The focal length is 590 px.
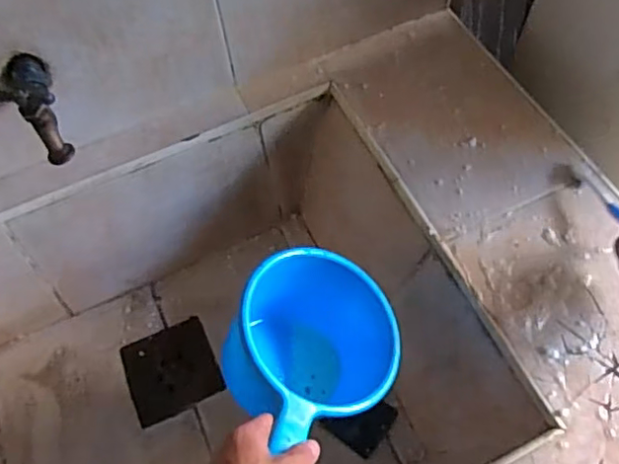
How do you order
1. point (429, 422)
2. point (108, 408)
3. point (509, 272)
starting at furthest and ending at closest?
point (108, 408) > point (429, 422) > point (509, 272)

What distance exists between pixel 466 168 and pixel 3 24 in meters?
0.479

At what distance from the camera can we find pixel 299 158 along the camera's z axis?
77.9 cm

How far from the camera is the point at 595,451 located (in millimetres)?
490

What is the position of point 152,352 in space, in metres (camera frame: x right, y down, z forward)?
(-0.200, 0.154, 0.762)

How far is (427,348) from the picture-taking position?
64.6 cm

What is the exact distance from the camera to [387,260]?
2.241ft

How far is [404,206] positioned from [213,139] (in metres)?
0.243

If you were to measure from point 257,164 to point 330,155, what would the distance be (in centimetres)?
9.4

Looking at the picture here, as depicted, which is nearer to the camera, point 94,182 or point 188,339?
point 94,182

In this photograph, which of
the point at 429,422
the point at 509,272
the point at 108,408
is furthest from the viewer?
the point at 108,408

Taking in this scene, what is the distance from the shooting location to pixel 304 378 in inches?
24.33

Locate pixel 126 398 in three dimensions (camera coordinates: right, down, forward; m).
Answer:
(-0.225, 0.205, 0.738)

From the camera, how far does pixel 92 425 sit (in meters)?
0.722

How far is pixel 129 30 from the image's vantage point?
0.609 meters

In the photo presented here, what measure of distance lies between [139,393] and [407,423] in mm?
329

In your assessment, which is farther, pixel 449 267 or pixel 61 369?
pixel 61 369

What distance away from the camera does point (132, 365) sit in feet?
2.484

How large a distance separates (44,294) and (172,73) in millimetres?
330

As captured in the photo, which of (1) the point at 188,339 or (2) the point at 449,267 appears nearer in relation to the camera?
(2) the point at 449,267

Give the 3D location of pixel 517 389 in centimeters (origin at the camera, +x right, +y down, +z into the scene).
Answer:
(19.3, 14.6, 54.2)

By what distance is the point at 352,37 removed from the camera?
0.766 metres

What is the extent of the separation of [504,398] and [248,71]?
473 millimetres
